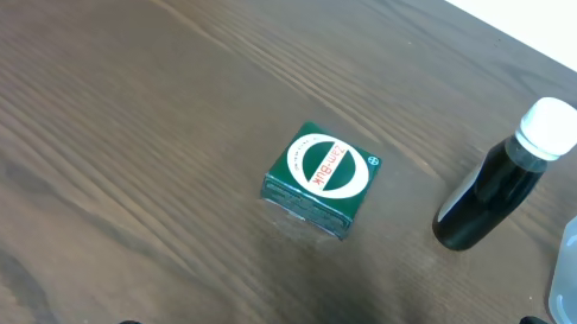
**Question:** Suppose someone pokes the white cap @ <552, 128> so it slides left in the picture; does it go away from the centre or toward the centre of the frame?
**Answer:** Toward the centre

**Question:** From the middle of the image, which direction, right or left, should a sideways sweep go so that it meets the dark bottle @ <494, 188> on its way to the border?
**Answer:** Right

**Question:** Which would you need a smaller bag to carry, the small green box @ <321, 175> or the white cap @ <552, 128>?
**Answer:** The white cap

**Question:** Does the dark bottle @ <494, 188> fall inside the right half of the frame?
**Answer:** Yes

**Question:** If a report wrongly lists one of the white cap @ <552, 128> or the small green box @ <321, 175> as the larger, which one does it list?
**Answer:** The white cap

